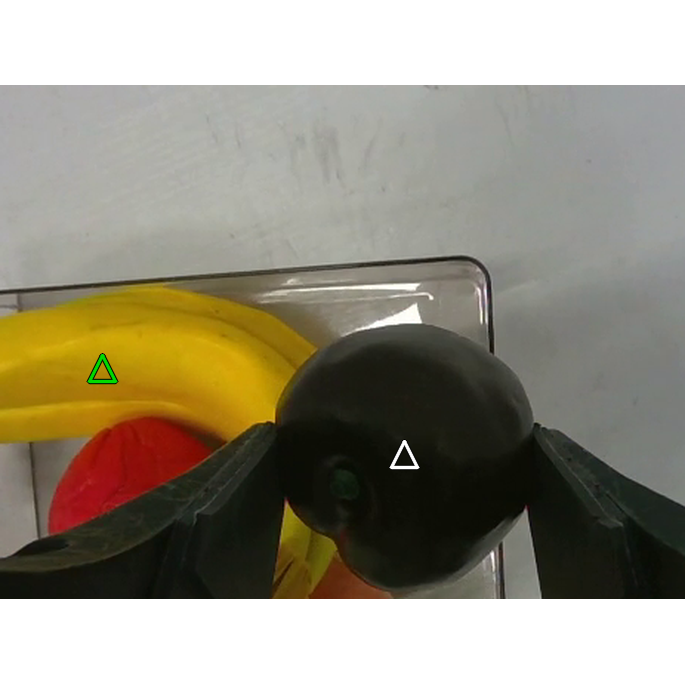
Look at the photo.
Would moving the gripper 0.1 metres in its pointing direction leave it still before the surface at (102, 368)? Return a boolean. false
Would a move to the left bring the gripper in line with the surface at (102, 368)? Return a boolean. true
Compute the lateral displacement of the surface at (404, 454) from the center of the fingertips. right: 0.002 metres
